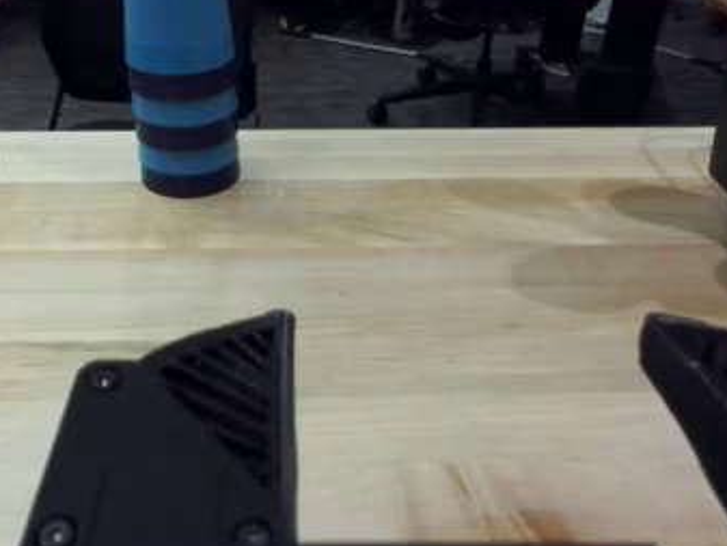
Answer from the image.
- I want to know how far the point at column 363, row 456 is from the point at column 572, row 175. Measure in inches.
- ~13 inches
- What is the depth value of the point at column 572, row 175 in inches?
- ~24 inches
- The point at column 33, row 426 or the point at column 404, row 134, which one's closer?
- The point at column 33, row 426
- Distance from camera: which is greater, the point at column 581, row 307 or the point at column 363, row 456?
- The point at column 581, row 307
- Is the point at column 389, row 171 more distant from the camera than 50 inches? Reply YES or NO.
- NO
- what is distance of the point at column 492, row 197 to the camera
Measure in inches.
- ~23 inches
